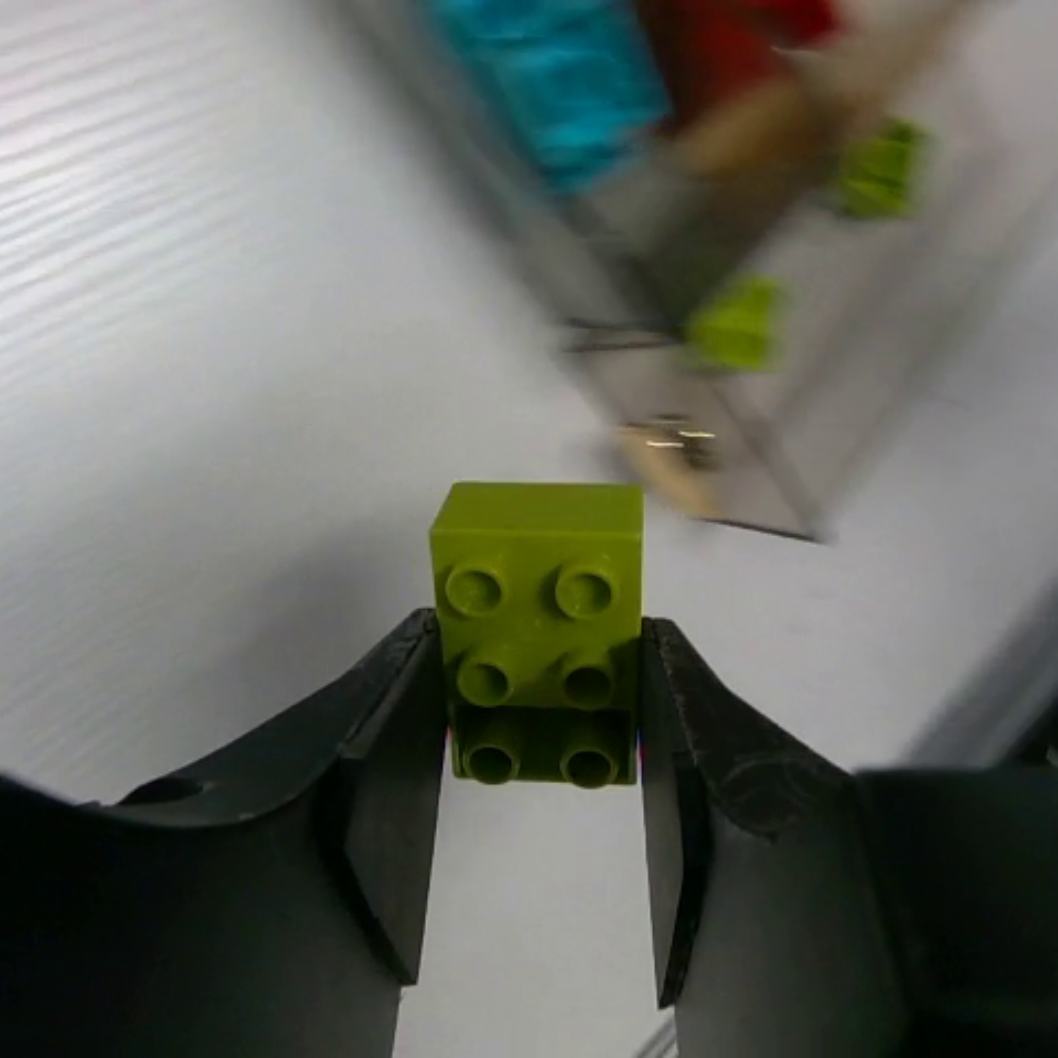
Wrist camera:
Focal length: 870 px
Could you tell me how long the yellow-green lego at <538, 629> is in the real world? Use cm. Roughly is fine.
5 cm
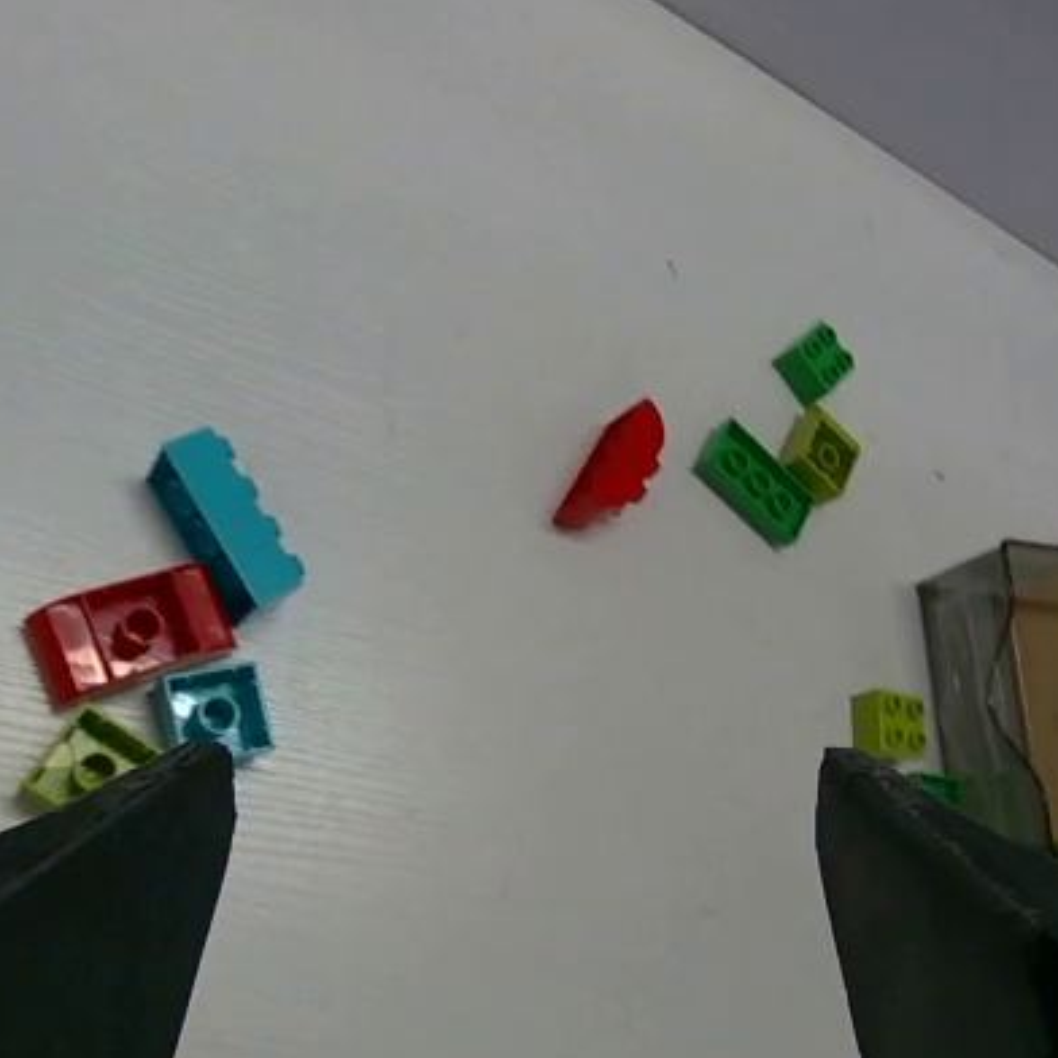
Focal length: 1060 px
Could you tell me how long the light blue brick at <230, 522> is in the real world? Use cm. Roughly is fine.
7 cm
